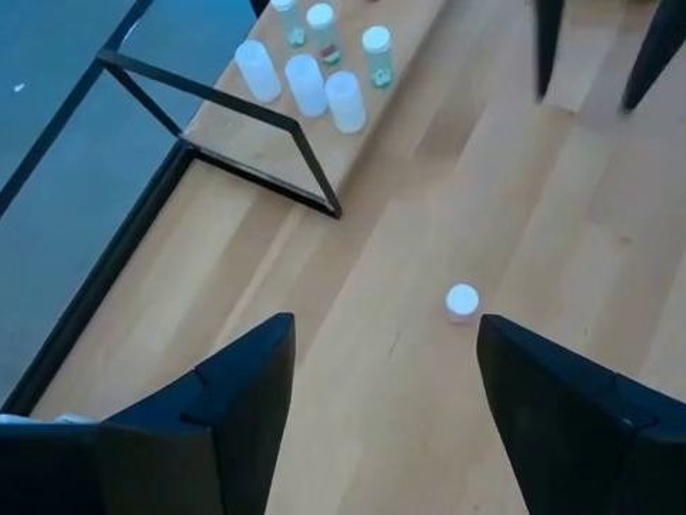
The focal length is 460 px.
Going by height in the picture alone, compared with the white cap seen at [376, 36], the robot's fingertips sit lower.
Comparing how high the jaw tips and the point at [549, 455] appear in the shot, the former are higher.
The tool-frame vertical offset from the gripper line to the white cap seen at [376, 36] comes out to 10.7 centimetres up.
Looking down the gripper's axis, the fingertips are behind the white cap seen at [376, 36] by 39.1 centimetres.
